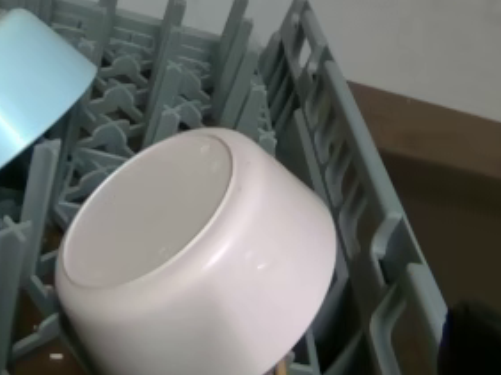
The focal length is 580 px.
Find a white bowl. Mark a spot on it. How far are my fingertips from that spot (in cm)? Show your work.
Where the fingertips would meet: at (170, 331), depth ~ 9.5 cm
White bowl: at (199, 258), depth ~ 19.1 cm
Forward = object depth - fingertip depth = 19.1 - 9.5 = 9.6 cm
Right of the fingertips ~ 0.9 cm
Down from the fingertips ~ 1.0 cm
Total distance = sqrt(forward**2 + right**2 + down**2) = sqrt(9.6**2 + 0.9**2 + 1.0**2) = 9.7 cm
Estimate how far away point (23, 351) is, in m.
0.251
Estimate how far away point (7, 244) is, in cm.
20.0
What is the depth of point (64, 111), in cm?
24.7
